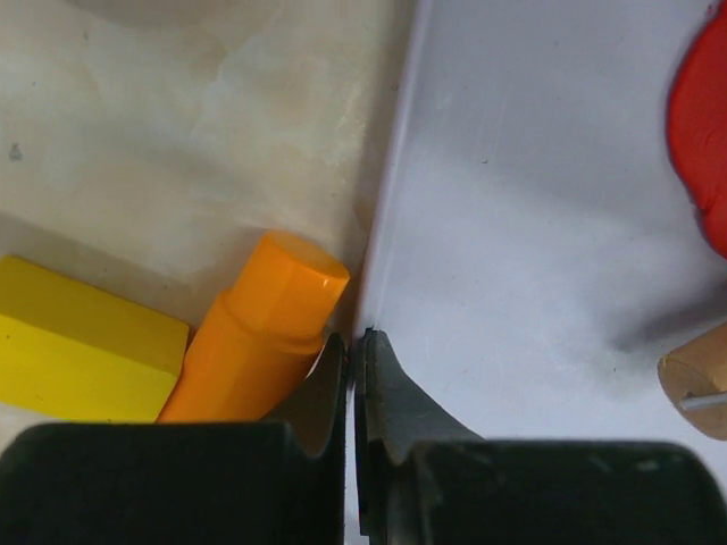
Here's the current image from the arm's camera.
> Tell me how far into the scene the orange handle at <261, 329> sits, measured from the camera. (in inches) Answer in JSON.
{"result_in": 4.7}
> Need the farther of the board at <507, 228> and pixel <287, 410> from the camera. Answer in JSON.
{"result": "board at <507, 228>"}
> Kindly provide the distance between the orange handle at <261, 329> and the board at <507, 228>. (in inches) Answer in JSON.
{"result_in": 3.1}
